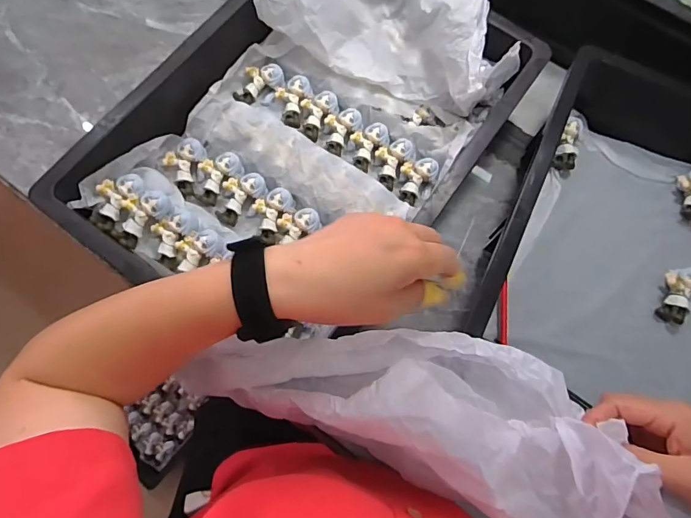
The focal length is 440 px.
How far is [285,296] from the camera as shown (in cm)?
24.8

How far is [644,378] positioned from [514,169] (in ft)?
0.839

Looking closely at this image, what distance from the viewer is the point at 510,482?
0.270 metres

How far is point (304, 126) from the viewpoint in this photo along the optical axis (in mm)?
505

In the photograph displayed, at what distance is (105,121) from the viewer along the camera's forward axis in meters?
0.411

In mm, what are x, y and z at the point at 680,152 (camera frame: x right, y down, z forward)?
(400, -127, 538)

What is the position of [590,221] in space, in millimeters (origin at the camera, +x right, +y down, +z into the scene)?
(272, -42, 498)

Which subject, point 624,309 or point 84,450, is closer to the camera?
point 84,450

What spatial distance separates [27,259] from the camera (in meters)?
1.397

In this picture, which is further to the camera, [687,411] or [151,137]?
[151,137]

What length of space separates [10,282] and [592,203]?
1.639 metres

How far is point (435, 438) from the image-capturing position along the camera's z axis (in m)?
0.269

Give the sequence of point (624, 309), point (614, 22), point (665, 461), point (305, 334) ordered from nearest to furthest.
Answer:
1. point (665, 461)
2. point (305, 334)
3. point (624, 309)
4. point (614, 22)

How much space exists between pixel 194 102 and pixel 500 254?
0.350m

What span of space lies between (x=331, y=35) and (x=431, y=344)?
1.186 ft

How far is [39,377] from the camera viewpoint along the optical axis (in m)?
0.266

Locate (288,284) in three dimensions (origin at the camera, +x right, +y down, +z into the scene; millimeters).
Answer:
(-33, 15, 249)

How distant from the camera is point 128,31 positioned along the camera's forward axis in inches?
21.62

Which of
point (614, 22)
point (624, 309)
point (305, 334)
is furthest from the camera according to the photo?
point (614, 22)

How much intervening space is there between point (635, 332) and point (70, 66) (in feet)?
2.303

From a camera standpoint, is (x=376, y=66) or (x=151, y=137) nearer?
(x=151, y=137)

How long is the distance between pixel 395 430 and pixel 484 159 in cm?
36.2

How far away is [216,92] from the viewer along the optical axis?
470mm
